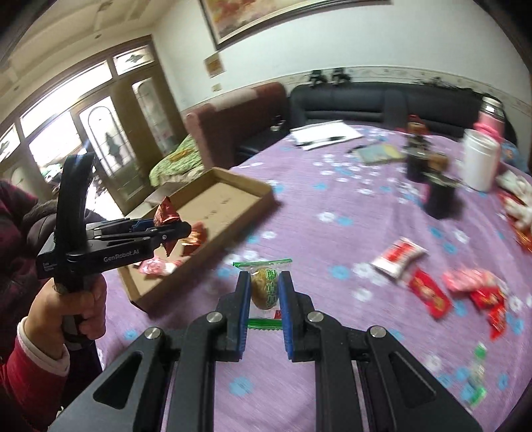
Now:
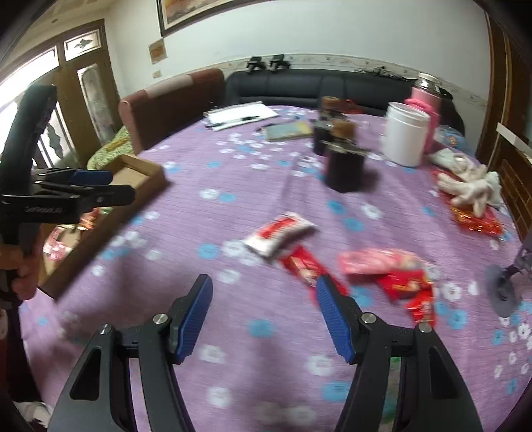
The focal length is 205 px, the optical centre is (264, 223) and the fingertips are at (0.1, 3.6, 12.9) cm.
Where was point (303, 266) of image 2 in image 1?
[423, 285]
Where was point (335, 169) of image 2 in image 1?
[432, 198]
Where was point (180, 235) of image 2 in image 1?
[305, 256]
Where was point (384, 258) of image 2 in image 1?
[474, 276]
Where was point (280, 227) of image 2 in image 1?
[402, 252]
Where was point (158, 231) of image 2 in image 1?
[278, 251]
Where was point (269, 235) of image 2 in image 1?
[395, 259]
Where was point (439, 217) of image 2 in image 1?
[507, 240]
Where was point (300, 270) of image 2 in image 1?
[420, 288]
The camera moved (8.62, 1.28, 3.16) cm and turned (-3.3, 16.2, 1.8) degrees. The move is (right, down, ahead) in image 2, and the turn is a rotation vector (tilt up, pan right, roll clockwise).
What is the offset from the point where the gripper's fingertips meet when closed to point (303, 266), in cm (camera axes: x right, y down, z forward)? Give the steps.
In image 1: (423, 285)
Lens distortion: too large to triangulate
Depth ≈ 17.7 cm
Right of the camera = (x - centre x) · depth / focal length = (303 - 264) · 17.7 / 205 = 3.4 cm
Down from the camera = (y - centre y) · depth / focal length = (266 - 223) · 17.7 / 205 = 3.7 cm
From the fingertips = (right, down, depth) - fingertips = (3.4, 3.7, 17.7) - (0.1, 3.6, 12.9) = (3.3, 0.1, 4.8) cm
Is that point where the fingertips would close? no
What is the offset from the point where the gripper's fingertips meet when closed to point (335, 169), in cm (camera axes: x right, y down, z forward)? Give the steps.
In image 1: (432, 198)
Lens distortion: too large to triangulate
Depth ≈ 24.9 cm
Right of the camera ≈ 9.2 cm
Down from the camera ≈ -7.0 cm
From the fingertips = (right, down, depth) - fingertips = (9.2, -7.0, 24.9) - (0.1, 3.6, 12.9) = (9.1, -10.6, 12.0) cm
Is that point where the fingertips would close? no
